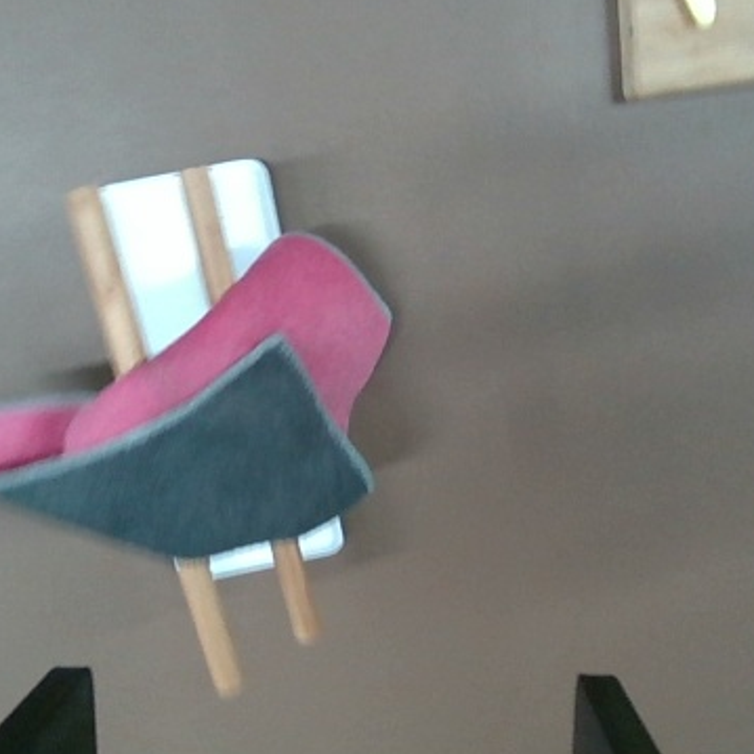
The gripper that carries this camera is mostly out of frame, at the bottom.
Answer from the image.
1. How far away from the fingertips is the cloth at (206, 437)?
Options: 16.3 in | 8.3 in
8.3 in
